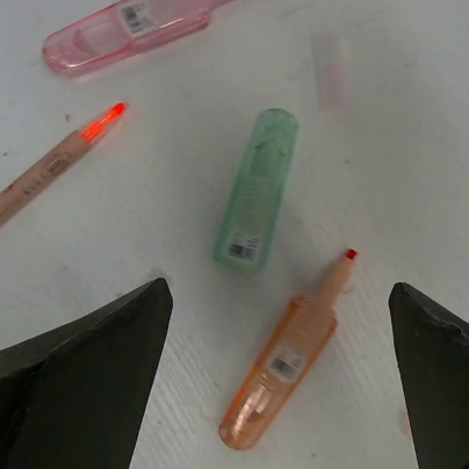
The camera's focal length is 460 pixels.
true width of the barcode label at (137, 15): 0.014 m
the pink pen at (171, 9) camera distance: 0.225 m
